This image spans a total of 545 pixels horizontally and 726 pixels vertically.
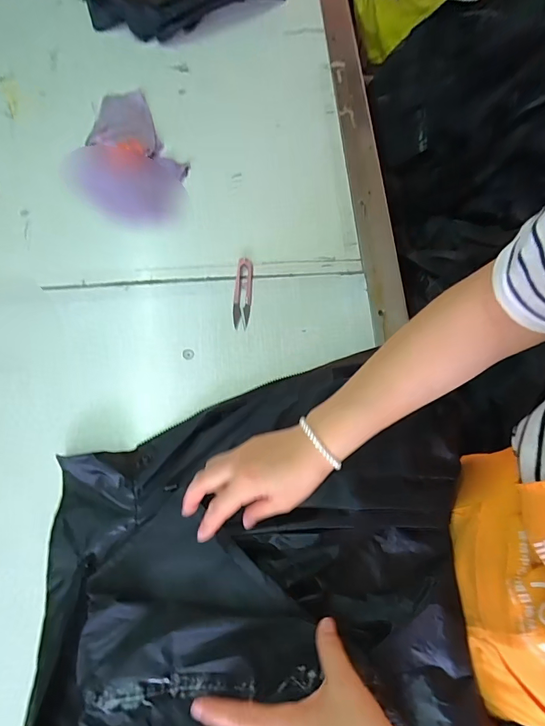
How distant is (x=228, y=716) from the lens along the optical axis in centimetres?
26.0

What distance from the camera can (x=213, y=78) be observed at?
802 mm

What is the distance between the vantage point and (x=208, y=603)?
36.9cm

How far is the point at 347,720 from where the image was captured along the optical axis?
23.2cm

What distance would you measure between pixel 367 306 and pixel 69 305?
390mm

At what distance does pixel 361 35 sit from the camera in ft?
5.06

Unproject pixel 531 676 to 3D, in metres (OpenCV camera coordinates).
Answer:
(0.229, 0.279, 0.311)

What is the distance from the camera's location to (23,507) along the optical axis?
44.4 cm

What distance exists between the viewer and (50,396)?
502 mm

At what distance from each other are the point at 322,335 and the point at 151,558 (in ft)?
1.10

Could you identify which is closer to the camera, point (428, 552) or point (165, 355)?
point (428, 552)

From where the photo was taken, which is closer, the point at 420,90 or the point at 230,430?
the point at 230,430

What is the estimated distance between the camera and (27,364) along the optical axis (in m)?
0.52

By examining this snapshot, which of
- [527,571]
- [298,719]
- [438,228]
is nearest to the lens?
[298,719]

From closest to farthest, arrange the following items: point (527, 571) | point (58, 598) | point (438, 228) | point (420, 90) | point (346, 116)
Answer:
point (527, 571) → point (58, 598) → point (346, 116) → point (438, 228) → point (420, 90)

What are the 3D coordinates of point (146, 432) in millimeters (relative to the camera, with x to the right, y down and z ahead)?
(-152, 90, 484)

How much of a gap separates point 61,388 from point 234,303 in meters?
0.24

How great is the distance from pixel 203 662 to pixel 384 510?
0.756 feet

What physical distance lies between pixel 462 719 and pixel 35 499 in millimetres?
503

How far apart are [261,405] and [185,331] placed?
0.15 m

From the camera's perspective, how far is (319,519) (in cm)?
39.2

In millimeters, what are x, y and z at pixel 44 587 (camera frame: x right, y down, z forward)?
(-241, 240, 399)

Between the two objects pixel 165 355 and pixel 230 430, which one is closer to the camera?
pixel 230 430
